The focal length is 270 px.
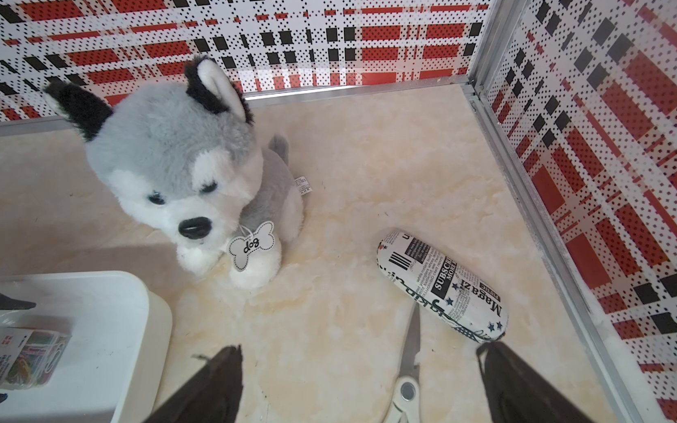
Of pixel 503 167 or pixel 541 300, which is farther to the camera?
pixel 503 167

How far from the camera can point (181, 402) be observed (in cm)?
7.2

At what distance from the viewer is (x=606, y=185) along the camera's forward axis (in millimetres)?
322

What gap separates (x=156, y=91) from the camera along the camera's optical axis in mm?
203

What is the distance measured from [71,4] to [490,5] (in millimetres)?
641

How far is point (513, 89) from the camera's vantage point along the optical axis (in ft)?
1.547

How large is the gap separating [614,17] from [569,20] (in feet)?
0.214

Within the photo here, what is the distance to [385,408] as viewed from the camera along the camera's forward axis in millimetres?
282

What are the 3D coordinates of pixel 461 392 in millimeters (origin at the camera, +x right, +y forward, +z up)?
(132, 282, -180)

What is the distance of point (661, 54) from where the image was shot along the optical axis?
247mm

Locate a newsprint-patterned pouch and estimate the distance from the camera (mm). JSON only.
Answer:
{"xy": [439, 284], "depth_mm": 298}

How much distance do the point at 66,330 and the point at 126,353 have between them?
0.262 ft

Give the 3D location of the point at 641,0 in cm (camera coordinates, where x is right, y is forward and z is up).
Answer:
(31.6, 25.8, 20.6)

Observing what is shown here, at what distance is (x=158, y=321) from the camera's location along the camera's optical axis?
1.018ft

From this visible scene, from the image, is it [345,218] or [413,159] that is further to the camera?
[413,159]

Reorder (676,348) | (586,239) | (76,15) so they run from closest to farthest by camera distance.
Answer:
(676,348) < (586,239) < (76,15)

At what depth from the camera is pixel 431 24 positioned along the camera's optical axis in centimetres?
46.9

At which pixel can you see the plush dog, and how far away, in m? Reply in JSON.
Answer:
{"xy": [185, 169], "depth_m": 0.194}

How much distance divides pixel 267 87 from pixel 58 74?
337 mm
